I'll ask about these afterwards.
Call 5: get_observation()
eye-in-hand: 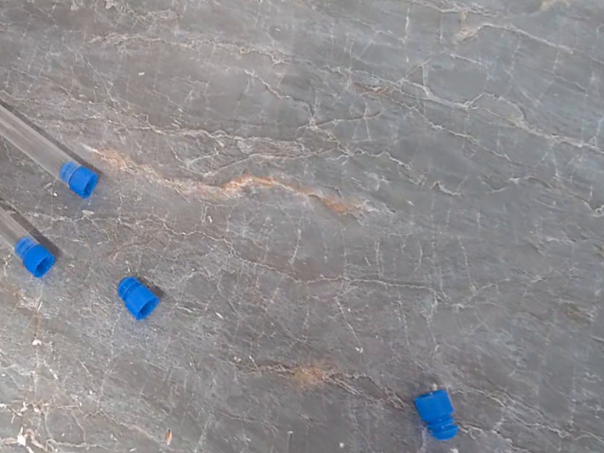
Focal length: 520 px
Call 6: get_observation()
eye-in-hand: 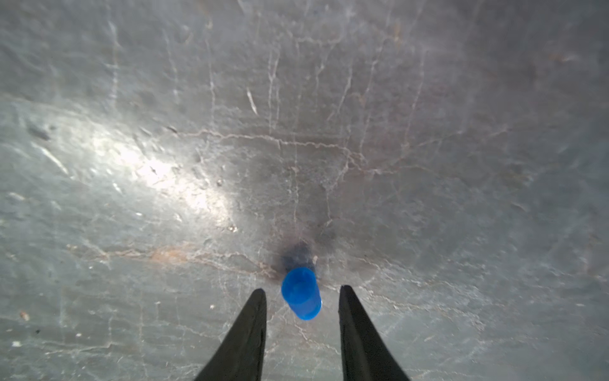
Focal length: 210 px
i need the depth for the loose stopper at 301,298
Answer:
3.7 inches.
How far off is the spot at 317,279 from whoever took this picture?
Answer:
4.3 inches.
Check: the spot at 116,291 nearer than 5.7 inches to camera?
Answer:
Yes.
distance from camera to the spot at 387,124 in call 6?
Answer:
3.1 inches.
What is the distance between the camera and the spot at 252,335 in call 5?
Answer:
11.6 inches.
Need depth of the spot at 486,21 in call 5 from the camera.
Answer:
17.5 inches.
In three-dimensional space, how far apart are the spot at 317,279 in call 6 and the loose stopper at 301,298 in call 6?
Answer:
0.7 inches.
